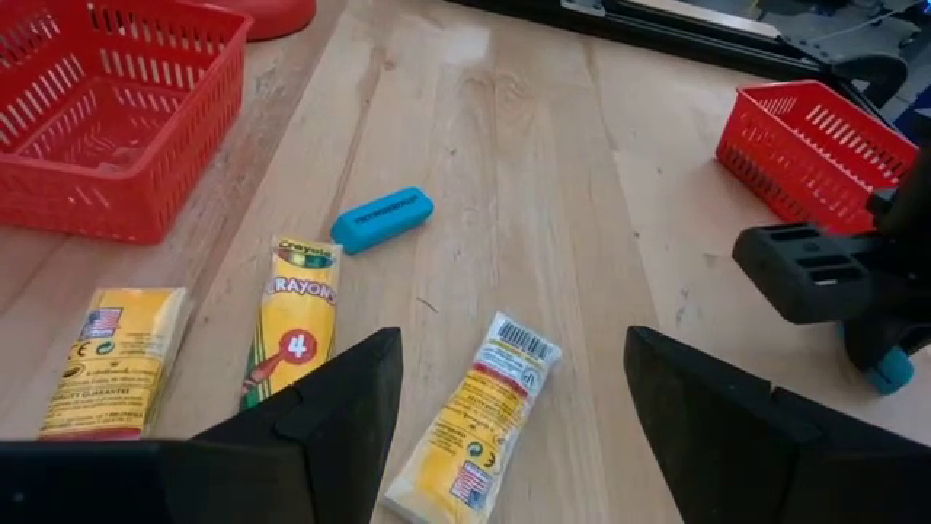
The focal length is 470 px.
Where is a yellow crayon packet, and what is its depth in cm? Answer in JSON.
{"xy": [296, 326], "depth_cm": 19.4}
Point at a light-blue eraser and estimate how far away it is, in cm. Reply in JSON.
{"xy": [373, 223], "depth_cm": 25.4}
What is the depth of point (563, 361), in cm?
23.7
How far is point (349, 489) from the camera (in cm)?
7.4
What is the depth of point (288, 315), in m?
0.20
